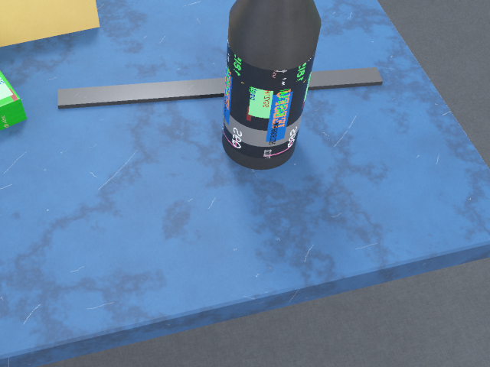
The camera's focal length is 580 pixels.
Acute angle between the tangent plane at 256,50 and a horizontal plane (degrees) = 90
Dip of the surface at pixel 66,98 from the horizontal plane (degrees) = 0
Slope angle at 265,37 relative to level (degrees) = 63
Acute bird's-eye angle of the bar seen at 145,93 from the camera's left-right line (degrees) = 10
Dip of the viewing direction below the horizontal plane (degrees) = 53
